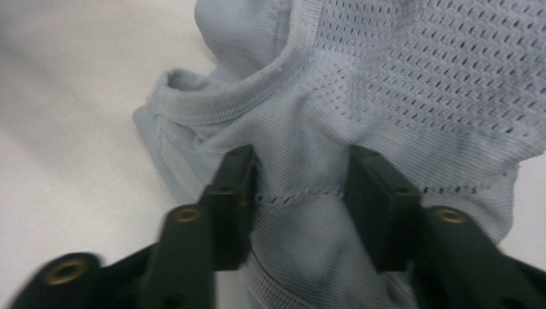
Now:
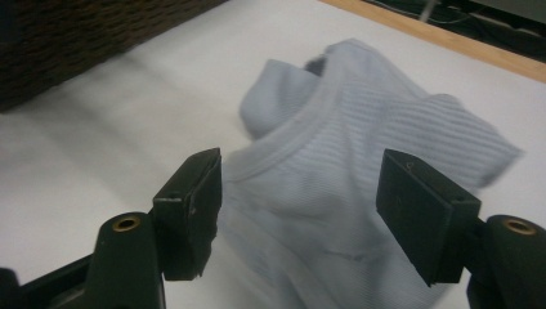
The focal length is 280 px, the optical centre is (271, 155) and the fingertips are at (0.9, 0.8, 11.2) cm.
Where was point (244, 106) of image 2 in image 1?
[200, 6]
